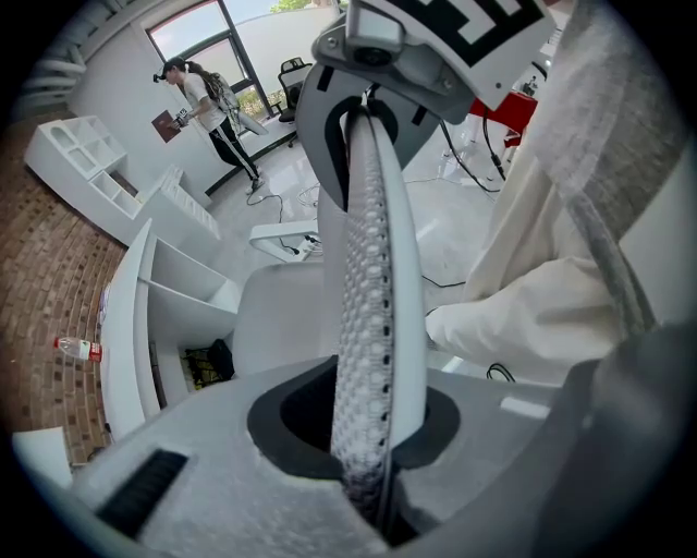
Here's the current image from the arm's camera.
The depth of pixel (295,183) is 148.0 centimeters.
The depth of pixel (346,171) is 11.8 centimeters.
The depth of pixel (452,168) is 121.8 centimeters.
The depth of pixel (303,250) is 108.4 centimeters.
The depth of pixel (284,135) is 192.2 centimeters.
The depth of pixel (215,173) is 170.4 centimeters.
